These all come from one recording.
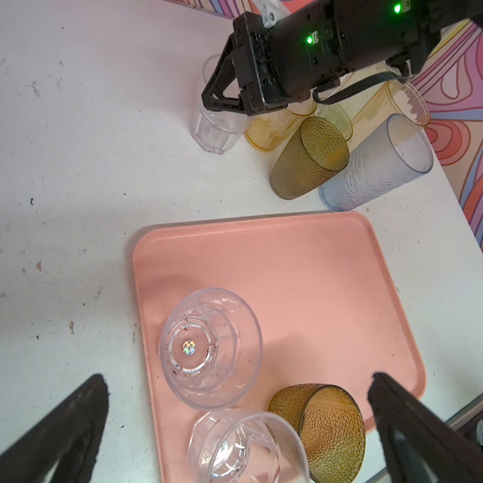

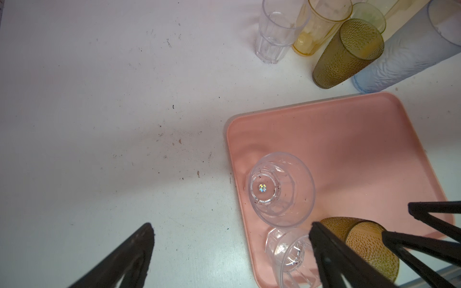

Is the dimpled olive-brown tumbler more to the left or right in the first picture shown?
Right
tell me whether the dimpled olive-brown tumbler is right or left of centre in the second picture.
Right
